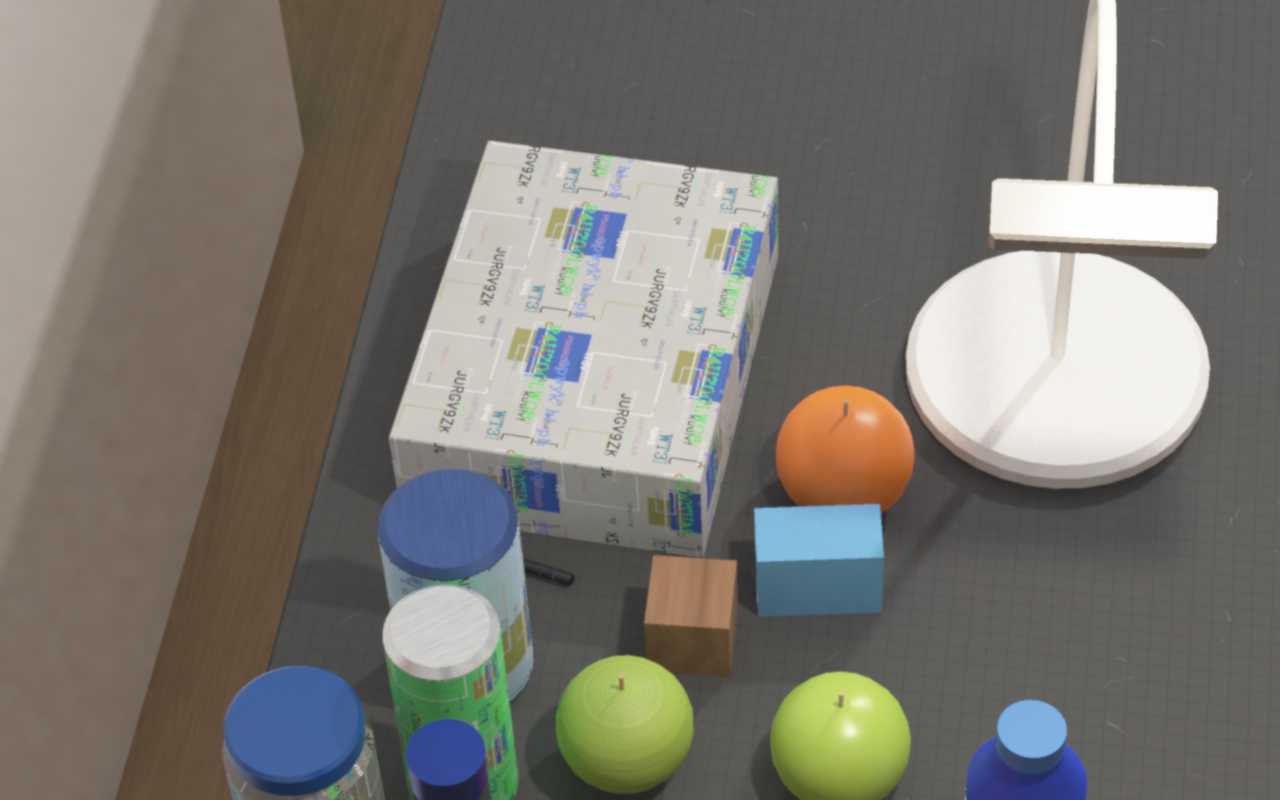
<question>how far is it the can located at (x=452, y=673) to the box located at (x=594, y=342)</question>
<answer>The vector from the can located at (x=452, y=673) to the box located at (x=594, y=342) has a length of 27 cm.</answer>
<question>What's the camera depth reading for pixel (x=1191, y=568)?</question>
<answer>Looking through the camera, pixel (x=1191, y=568) is about 163 cm away.</answer>
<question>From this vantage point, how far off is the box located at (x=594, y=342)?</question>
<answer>The camera is separated from the box located at (x=594, y=342) by 166 cm.</answer>
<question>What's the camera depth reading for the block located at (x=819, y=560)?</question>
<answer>The block located at (x=819, y=560) is at a depth of 159 cm.</answer>
